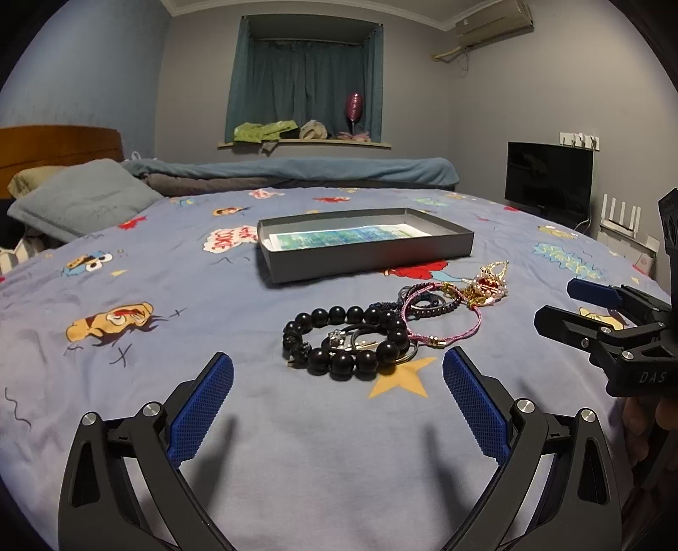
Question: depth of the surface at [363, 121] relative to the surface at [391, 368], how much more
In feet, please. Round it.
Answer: From the camera, the surface at [363, 121] is more distant than the surface at [391, 368] by 8 feet.

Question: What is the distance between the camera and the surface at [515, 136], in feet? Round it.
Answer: From the viewpoint of this photo, the surface at [515, 136] is 5 feet away.

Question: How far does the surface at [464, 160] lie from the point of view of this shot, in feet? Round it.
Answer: The surface at [464, 160] appears at a camera distance of 7 feet.

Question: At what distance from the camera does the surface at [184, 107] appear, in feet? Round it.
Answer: The z-distance from the camera to the surface at [184, 107] is 5 feet.

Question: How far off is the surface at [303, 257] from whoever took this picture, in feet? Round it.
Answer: From where the picture was taken, the surface at [303, 257] is about 1 foot away.

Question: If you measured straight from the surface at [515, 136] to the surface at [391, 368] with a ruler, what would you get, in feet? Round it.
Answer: The estimated distance from the surface at [391, 368] to the surface at [515, 136] is 7 feet.

